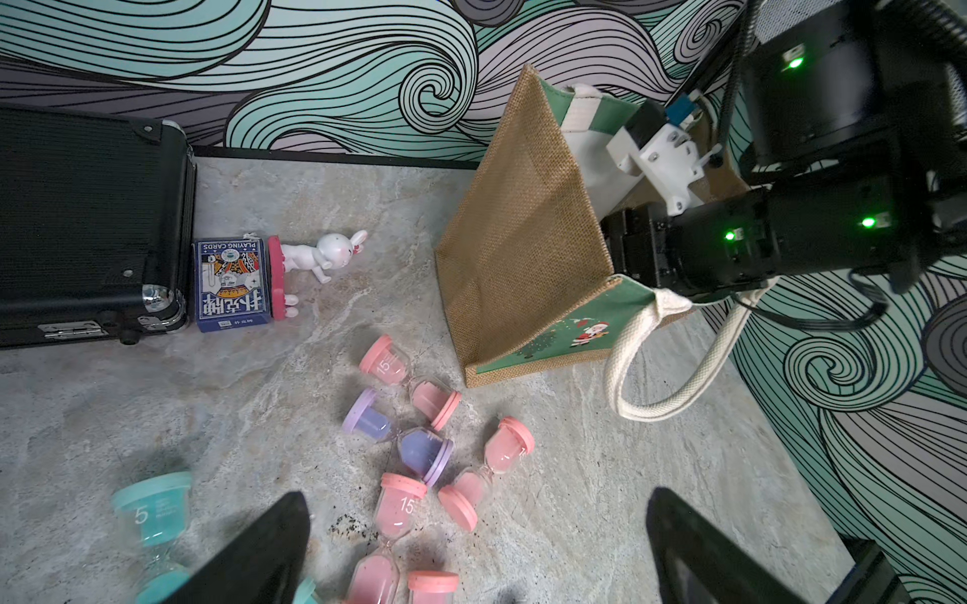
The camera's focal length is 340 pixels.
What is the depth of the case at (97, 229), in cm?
31.0
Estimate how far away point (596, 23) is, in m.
0.496
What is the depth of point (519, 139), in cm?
27.4
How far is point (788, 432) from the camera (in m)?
0.589
